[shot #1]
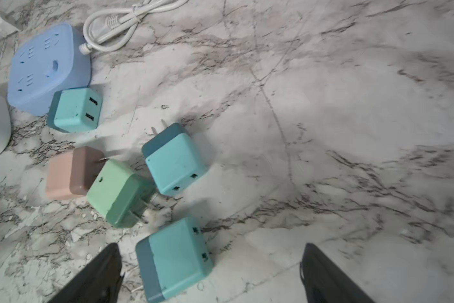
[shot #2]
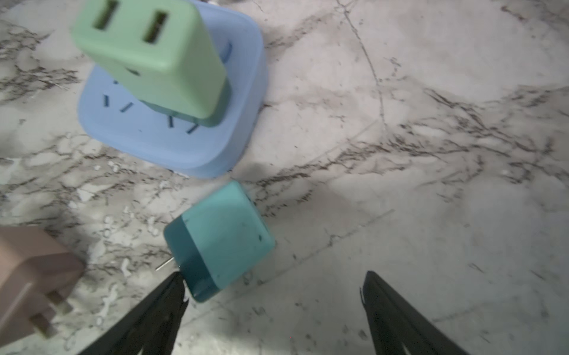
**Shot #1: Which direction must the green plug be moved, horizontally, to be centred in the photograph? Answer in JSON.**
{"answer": "right"}

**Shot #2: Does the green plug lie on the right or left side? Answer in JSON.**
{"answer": "left"}

